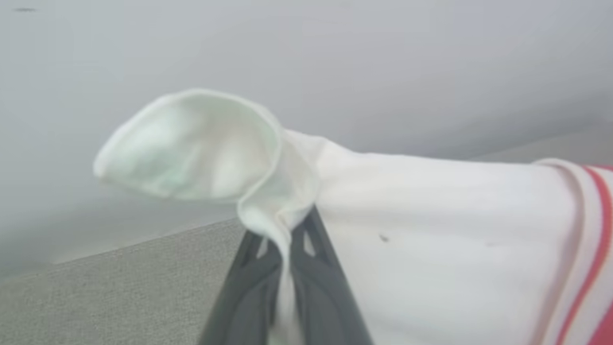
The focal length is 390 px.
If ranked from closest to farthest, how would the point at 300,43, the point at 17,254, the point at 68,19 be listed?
the point at 68,19, the point at 300,43, the point at 17,254

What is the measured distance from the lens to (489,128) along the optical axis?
511mm

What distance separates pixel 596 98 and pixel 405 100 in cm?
28.1

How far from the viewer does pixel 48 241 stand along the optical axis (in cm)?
46.6

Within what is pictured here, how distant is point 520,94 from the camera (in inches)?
18.71

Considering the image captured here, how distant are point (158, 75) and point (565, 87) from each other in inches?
18.87

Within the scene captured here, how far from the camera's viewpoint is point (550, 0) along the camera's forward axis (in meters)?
0.387

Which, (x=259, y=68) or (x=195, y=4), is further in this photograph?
(x=259, y=68)

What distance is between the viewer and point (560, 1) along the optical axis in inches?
15.40

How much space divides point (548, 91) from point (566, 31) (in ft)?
0.270

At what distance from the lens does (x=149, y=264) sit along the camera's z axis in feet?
1.064

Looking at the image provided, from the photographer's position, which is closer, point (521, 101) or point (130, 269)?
point (130, 269)

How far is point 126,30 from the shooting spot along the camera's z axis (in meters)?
0.324

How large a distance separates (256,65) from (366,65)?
113 mm

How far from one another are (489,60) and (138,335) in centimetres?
43.2

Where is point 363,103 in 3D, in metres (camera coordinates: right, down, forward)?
(0.063, -0.077, 0.435)

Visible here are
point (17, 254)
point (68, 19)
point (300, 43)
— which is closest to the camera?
point (68, 19)

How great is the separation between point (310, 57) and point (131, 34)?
16.1 cm

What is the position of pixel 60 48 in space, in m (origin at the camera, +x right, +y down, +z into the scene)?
(-0.210, -0.106, 0.322)

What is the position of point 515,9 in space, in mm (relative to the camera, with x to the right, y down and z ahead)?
(209, -164, 388)

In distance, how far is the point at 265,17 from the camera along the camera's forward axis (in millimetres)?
340

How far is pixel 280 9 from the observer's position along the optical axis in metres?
0.338

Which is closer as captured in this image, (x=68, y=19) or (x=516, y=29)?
(x=68, y=19)
